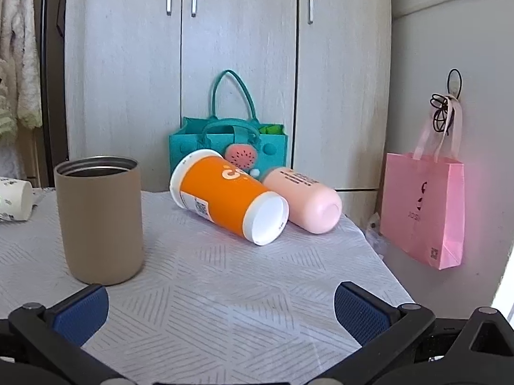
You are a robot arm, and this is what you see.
<question>Suppose a sound pulse were emitted from the camera. Which would it hit later, the tan metal cup near [98, 194] or the pink bottle near [314, 204]?
(A) the tan metal cup
(B) the pink bottle</question>
<answer>B</answer>
<question>If the pink bottle near [314, 204] tows the orange cup near [206, 185] behind it, which way is the pair heading in the image, right or left?
(A) left
(B) right</question>
<answer>B</answer>
<question>To push the pink bottle near [314, 204] closer to the orange cup near [206, 185], which way in the camera image should the gripper shove it, right or left?
(A) right
(B) left</question>
<answer>B</answer>
<question>Which way should the wrist camera pan, right or left, to bring the tan metal cup near [98, 194] to the middle of the image?
(A) right
(B) left</question>
<answer>B</answer>
